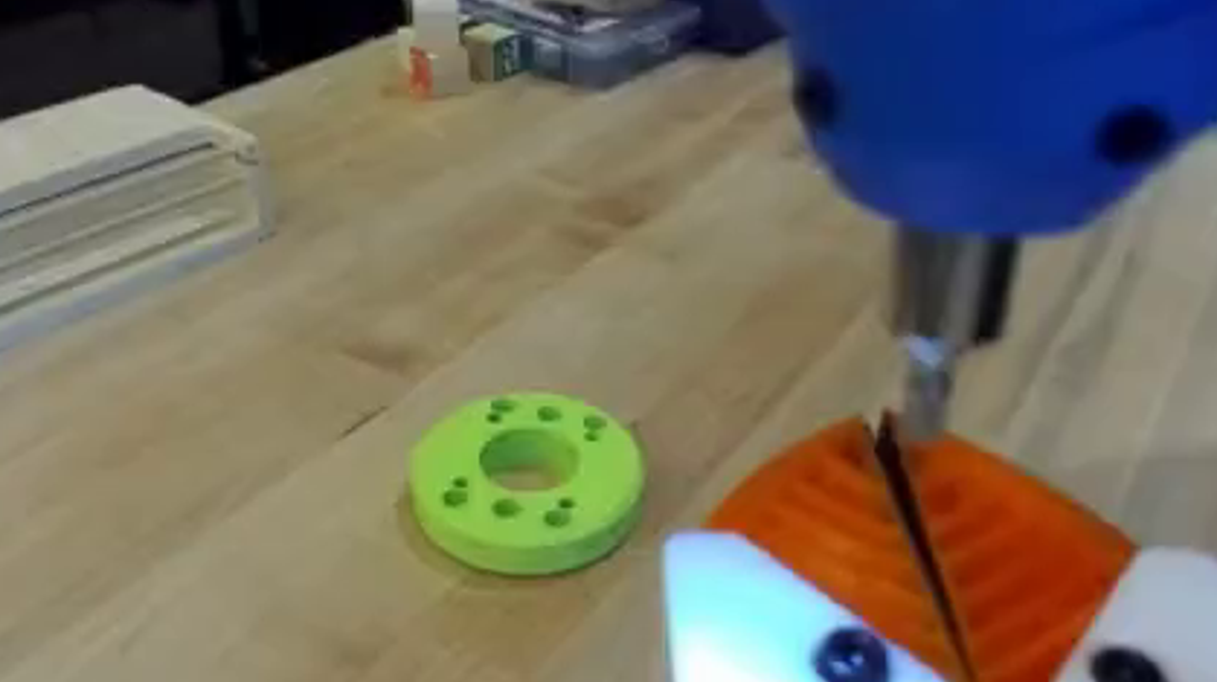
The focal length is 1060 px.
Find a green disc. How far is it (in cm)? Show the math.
Position in the image: (524, 462)
Edge pixels: (410, 483), (643, 483)
Span in pixels = 643 - 410 = 233 px
Physical span ≈ 8.6 cm
Depth = focal length · physical span / span in pixels = 1060 · 8.6 / 233 = 39.1 cm
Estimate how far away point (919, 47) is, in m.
0.075
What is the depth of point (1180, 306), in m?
0.556
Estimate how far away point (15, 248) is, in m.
0.478
